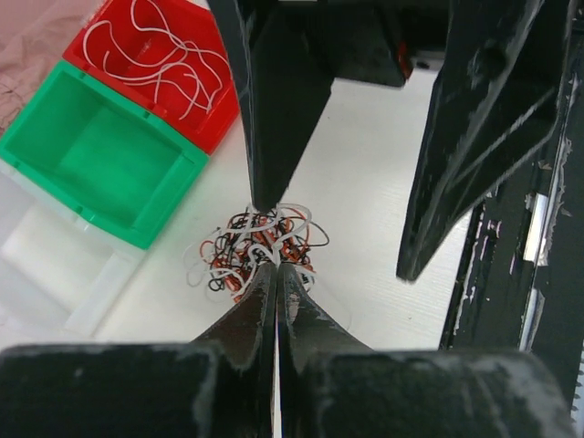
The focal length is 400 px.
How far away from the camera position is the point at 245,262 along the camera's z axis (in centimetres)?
41.5

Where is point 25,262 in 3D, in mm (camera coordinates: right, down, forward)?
(-313, 51, 451)

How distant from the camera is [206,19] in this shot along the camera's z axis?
0.407 metres

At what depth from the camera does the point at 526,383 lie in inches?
1.26

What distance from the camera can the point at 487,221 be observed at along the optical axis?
0.407 m

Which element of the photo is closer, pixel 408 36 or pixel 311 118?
pixel 408 36

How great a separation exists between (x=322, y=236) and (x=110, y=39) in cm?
32.4

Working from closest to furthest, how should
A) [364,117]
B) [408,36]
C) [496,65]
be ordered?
1. [496,65]
2. [408,36]
3. [364,117]

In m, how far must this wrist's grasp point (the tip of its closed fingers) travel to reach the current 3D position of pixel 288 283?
0.032

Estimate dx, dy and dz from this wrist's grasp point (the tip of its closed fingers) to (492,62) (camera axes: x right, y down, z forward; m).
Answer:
(0.056, -0.059, -0.049)

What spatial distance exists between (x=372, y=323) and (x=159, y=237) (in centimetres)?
24.9

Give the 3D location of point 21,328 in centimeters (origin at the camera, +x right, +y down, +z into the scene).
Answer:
(-25.4, 10.4, 36.1)

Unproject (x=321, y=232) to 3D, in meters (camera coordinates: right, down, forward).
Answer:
(0.031, 0.014, 0.422)

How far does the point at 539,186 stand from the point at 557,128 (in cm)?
6.6

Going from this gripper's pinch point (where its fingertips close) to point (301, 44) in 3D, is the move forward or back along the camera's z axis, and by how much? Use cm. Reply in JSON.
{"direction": "forward", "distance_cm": 2.1}

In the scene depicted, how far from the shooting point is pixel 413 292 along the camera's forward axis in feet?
1.319

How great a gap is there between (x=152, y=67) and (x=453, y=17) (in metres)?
0.452

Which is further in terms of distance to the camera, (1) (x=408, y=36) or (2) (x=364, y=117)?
(2) (x=364, y=117)

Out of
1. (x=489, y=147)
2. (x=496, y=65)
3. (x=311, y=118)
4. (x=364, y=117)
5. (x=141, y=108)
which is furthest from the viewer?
(x=364, y=117)

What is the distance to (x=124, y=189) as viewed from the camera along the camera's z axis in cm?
45.2

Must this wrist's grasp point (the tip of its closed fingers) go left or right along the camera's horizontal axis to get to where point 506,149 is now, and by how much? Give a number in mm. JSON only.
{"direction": "right", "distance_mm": 81}

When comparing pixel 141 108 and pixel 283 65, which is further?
pixel 141 108

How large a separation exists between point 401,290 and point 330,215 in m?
0.105

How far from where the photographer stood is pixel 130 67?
1.571 ft

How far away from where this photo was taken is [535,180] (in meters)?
0.409

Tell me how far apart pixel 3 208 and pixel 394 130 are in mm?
444

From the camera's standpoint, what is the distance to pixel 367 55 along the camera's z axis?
6.55 inches
